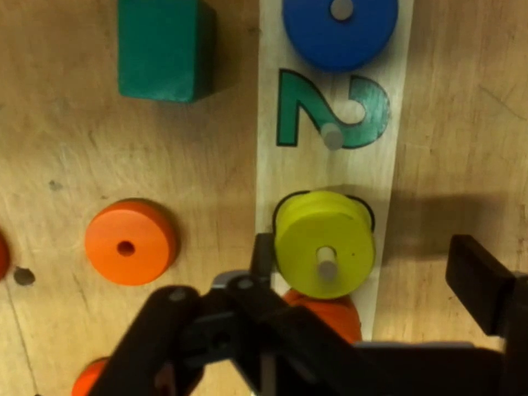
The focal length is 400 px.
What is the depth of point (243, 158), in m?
0.166
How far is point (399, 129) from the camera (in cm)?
16.2
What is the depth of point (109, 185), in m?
0.170
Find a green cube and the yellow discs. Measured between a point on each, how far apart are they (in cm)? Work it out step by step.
Green cube: at (156, 49), depth ≈ 12.1 cm
Yellow discs: at (299, 247), depth ≈ 14.7 cm
Difference across the image ≈ 7.6 cm
Depth difference = 14.7 − 12.1 = 2.6 cm
Straight-line distance = √(difference across the image² + depth difference²) = √(7.6² + 2.6²) = 8.0 cm
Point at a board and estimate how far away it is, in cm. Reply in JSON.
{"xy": [293, 170], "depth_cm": 16.7}
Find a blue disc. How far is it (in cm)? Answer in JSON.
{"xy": [316, 42], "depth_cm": 13.2}
